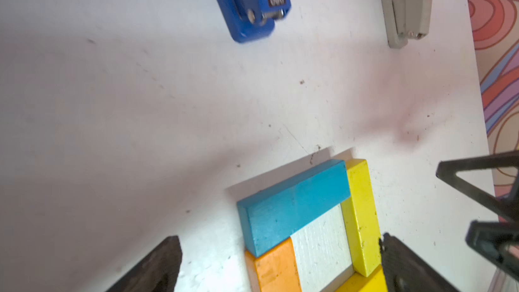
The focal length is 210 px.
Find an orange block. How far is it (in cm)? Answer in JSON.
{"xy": [272, 269], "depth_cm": 12.7}
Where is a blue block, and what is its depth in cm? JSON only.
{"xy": [276, 211], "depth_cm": 12.9}
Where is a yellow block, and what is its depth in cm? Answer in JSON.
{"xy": [359, 210], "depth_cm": 17.5}
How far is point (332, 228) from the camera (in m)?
0.175
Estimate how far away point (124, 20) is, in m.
0.104
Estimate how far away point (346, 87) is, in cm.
19.5
